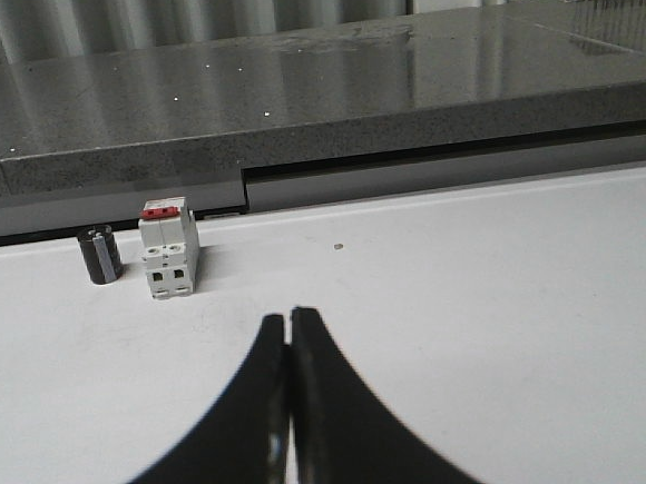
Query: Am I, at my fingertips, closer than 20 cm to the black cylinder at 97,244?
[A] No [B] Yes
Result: A
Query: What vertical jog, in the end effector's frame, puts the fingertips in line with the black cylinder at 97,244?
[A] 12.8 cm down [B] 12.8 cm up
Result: A
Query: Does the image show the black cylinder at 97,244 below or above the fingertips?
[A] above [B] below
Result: A
